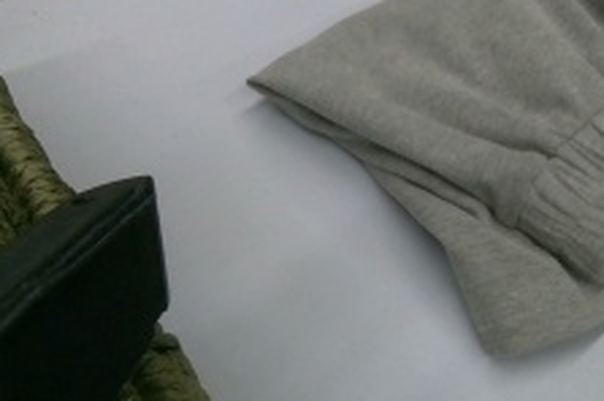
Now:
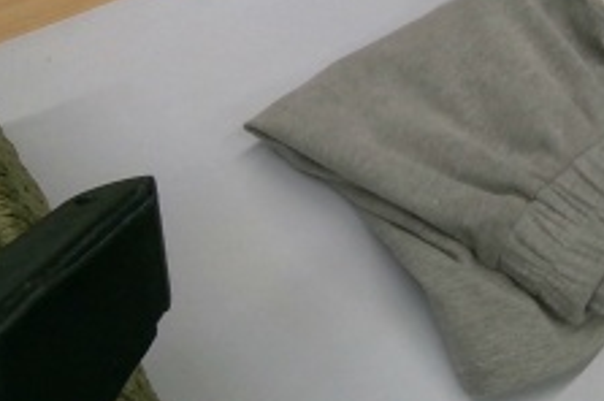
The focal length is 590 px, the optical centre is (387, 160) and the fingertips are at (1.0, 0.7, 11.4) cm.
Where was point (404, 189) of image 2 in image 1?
[420, 144]
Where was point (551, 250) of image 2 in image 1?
[574, 206]
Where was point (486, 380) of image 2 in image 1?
[510, 339]
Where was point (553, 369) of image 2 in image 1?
[578, 328]
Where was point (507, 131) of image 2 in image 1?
[522, 90]
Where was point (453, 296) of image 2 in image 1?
[474, 253]
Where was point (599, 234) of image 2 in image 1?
out of view
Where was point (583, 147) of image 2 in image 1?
[601, 106]
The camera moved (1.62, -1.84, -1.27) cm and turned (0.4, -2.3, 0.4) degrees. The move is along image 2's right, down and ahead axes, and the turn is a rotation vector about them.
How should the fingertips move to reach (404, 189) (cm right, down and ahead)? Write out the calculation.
Match in image 1: (420, 144)
Lens distortion: small
Without the rotation = (420, 144) rotated by (-0.4, 2.3, -0.4) degrees = (444, 148)
Parallax in y = 148 - 189 = -41 px
Pixels from centre = 148 - 160 = -12 px
Depth = (focal length · move down - pixels from centre · move ahead) / parallax = (590 · (-1.84) - (-12) · (-1.27)) / (-41) = (-1085.6 - 15.24) / (-41) = -1100.84 / (-41) = 26.8 cm
Right of the camera = (x - centre x) · depth / focal length = (404 - 387) · 26.8 / 590 = 0.8 cm
Down from the camera = (y - centre y) · depth / focal length = (189 - 160) · 26.8 / 590 = 1.3 cm
Offset = (right, down, depth) - fingertips = (0.8, 1.3, 26.8) - (1.0, 0.7, 11.4) = (-0.2, 0.6, 15.4) cm
Between the fingers? no
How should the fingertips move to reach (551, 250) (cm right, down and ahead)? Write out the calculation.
Match in image 1: (574, 206)
Lens distortion: small
Without the rotation = (574, 206) rotated by (-0.4, 2.3, -0.4) degrees = (601, 209)
Parallax in x = 601 - 551 = 50 px
Pixels from centre = 601 - 387 = 214 px
Depth = (focal length · move right - pixels from centre · move ahead) / parallax = (590 · 1.62 - 214 · (-1.27)) / 50 = (955.8 - (-271.78)) / 50 = 1227.58 / 50 = 24.6 cm
Right of the camera = (x - centre x) · depth / focal length = (551 - 387) · 24.6 / 590 = 6.8 cm
Down from the camera = (y - centre y) · depth / focal length = (250 - 160) · 24.6 / 590 = 3.8 cm
Offset = (right, down, depth) - fingertips = (6.8, 3.8, 24.6) - (1.0, 0.7, 11.4) = (5.8, 3.1, 13.2) cm
Between the fingers? no
